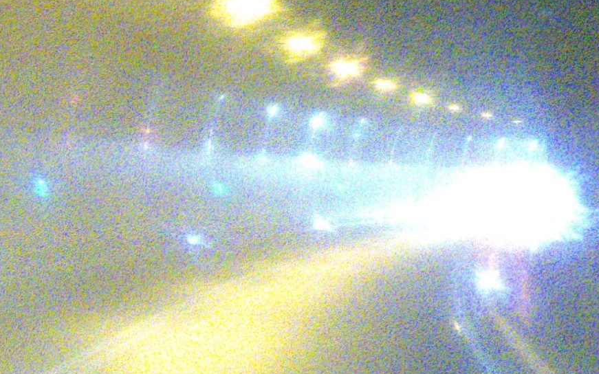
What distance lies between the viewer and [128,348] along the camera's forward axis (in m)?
22.1

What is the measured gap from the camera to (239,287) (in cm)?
3539

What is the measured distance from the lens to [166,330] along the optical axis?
2445cm

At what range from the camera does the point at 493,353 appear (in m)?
22.3

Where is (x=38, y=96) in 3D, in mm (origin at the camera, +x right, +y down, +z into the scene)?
(-5101, -1761, 46176)

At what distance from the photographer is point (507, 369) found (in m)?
20.5

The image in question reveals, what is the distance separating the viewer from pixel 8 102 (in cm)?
4355

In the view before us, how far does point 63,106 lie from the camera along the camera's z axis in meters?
48.6

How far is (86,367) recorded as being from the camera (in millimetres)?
19441

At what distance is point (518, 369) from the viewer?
1997 cm
